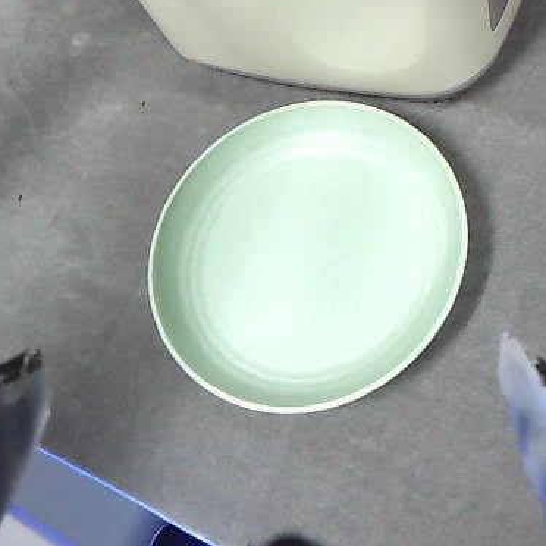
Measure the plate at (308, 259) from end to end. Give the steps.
True span ≈ 19.4 cm
Edge pixels: (148, 256), (467, 256)
Span in the image = 467 - 148 = 319 px
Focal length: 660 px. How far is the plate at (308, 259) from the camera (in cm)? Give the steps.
Depth = focal length * true span / span in the image = 660 * 19.4 / 319 = 40.1 cm
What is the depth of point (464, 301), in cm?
37.1
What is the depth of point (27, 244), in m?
0.49
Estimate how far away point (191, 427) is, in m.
0.40
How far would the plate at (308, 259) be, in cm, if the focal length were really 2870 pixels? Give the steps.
Depth = focal length * true span / span in the image = 2870 * 19.4 / 319 = 174.5 cm
